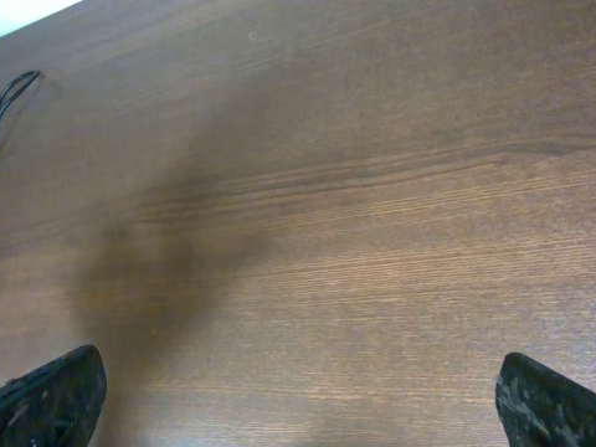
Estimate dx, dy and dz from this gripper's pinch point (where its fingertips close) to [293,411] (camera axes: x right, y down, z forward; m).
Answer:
(-0.005, 0.122, 0.241)

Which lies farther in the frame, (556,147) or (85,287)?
(85,287)

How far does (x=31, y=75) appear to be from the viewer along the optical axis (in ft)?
2.129

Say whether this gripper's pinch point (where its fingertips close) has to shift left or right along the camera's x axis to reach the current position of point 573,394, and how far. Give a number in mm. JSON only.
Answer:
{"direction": "right", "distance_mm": 48}

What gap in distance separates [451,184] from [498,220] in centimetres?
4.8

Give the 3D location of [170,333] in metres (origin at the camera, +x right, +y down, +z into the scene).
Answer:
(-0.127, 0.110, 0.405)

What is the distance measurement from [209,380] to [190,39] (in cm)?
42.1

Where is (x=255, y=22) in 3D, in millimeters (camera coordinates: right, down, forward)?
(-52, -246, 492)

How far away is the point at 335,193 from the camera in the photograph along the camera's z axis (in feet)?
1.250

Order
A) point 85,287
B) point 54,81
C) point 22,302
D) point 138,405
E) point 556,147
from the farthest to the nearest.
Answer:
point 54,81 → point 22,302 → point 85,287 → point 138,405 → point 556,147

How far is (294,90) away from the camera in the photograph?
1.433 ft

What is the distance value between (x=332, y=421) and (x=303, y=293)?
107 mm

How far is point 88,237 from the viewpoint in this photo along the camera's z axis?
0.488m

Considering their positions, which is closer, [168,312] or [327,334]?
[327,334]

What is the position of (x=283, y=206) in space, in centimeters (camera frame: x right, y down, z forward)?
(-1.4, -1.6, 39.8)

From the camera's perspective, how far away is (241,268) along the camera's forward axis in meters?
0.395

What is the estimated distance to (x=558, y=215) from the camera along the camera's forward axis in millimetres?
304

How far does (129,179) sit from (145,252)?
103mm

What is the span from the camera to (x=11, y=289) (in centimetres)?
51.2

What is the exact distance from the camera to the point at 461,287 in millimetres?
315

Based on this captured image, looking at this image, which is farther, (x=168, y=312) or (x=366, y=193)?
(x=168, y=312)

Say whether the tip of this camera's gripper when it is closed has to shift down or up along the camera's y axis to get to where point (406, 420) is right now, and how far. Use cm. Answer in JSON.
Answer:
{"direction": "down", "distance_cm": 11.4}

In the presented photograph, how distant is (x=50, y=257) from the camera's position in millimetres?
503

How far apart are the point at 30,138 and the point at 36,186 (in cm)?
9.2

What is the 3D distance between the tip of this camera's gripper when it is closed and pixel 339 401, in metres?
0.256

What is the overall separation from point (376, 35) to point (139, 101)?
1.023 feet

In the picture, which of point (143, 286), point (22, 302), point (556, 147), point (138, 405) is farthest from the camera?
point (22, 302)
